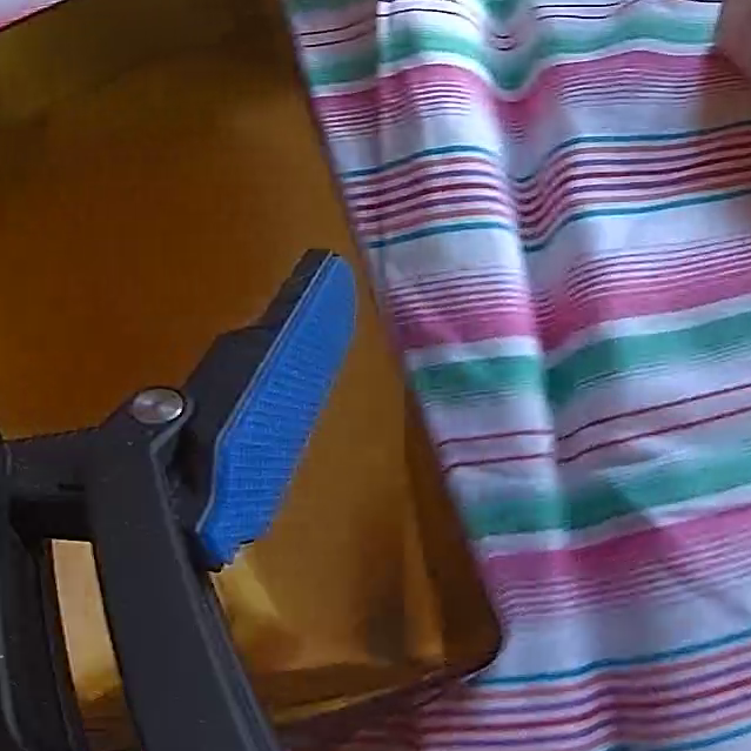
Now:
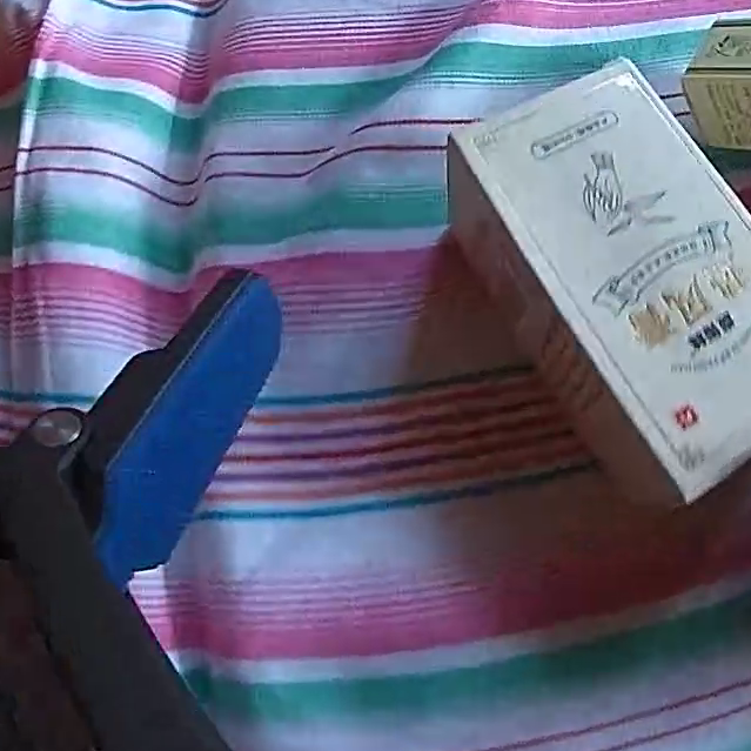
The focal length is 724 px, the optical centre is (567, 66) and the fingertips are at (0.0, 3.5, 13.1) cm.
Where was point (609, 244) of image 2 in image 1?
out of view
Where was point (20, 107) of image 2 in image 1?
out of view
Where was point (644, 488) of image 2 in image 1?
out of view
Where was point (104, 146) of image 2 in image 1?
out of view
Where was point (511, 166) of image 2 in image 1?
out of view
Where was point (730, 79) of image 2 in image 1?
out of view
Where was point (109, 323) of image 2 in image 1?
[480, 106]
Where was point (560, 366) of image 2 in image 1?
out of view
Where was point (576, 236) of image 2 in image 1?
out of view
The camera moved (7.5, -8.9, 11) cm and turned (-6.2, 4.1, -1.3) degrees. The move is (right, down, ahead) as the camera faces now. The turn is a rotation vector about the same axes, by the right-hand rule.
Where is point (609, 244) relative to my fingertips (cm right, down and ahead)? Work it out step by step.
Same point in image 1: out of view, so can't triangulate
Estimated depth ~ 15.3 cm
Right of the camera = (x - centre x) * depth / focal length = (609 - 567) * 15.3 / 724 = 0.9 cm
Down from the camera = (y - centre y) * depth / focal length = (244 - 66) * 15.3 / 724 = 3.8 cm
From the fingertips = (right, down, depth) - fingertips = (0.9, 3.8, 15.3) - (0.0, 3.5, 13.1) = (0.9, 0.3, 2.2) cm
Would closing now pinch that exact spot? no
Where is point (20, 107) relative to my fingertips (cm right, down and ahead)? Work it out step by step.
Same point in image 1: out of view, so can't triangulate
Estimated depth ~ 18.8 cm
Right of the camera ~ -18.0 cm
Down from the camera ~ 1.4 cm
From the fingertips = (right, down, depth) - fingertips = (-18.0, 1.4, 18.8) - (0.0, 3.5, 13.1) = (-18.0, -2.1, 5.7) cm
Would closing now pinch that exact spot? no
